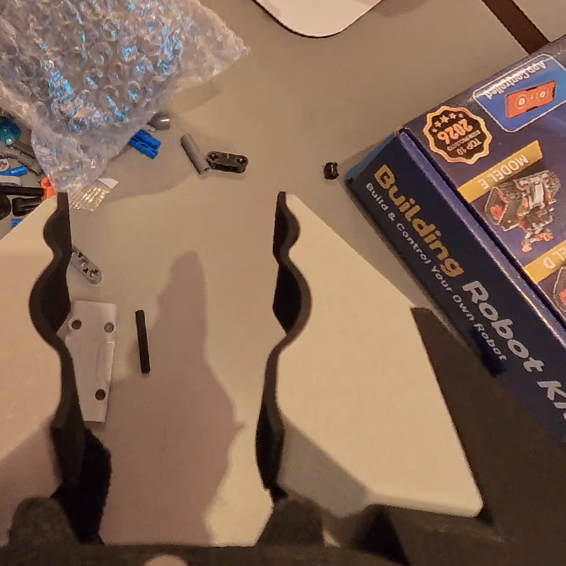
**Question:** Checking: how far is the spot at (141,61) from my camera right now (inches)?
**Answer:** 7.9 in

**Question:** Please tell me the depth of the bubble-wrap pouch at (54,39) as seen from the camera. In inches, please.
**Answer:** 7.2 in

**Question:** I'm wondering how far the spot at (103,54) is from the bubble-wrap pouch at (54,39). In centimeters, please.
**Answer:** 2.1 cm

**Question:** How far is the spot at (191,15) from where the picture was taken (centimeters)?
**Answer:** 21.0 cm

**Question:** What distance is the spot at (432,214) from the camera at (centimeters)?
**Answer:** 25.3 cm

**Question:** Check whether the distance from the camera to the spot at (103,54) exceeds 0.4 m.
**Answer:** no

